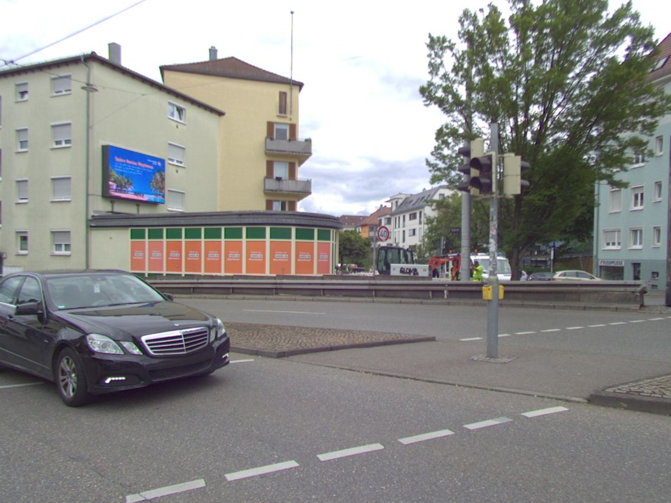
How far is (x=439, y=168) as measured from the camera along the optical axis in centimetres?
1903

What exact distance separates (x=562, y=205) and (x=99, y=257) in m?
22.7

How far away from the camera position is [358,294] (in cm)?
1743

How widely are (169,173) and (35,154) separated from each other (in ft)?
23.6

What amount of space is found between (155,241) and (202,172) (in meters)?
11.0

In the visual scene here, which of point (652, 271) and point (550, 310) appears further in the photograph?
point (652, 271)

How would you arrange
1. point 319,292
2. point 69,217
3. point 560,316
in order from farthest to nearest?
point 69,217 → point 319,292 → point 560,316

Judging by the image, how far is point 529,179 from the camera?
7019mm

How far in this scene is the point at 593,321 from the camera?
11062 millimetres

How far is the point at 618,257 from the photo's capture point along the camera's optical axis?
38.0 meters

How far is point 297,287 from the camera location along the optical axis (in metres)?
18.4

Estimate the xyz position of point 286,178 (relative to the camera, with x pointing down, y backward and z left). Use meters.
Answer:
(-5.44, -37.06, 3.69)

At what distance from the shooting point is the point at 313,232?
22.6 metres

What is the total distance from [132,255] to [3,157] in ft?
38.2

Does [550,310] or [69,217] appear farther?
[69,217]

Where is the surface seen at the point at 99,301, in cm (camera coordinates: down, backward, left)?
(65, -646, 313)

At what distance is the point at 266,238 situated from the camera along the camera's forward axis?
21913 millimetres

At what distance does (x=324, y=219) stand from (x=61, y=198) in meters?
15.5

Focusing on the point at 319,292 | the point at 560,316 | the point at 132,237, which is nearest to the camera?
the point at 560,316

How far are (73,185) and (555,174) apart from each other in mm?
24368

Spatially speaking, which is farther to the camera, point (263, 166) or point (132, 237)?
point (263, 166)

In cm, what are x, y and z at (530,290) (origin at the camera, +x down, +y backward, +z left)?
(116, -1449, -597)

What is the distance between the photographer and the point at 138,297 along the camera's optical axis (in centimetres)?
717
